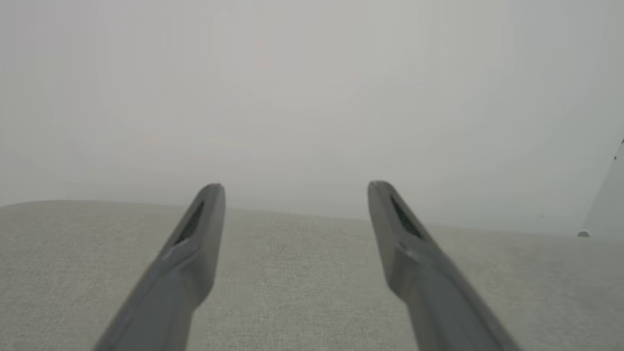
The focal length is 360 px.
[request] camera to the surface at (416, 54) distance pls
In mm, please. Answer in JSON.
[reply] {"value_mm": 564}
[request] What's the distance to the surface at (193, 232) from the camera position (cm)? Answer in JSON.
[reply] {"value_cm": 8.1}
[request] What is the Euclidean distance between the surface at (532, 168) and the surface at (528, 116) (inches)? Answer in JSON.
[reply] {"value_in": 4.5}
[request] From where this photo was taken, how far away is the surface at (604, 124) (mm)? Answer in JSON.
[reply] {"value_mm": 681}
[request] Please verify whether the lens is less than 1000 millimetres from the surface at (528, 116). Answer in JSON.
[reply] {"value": true}
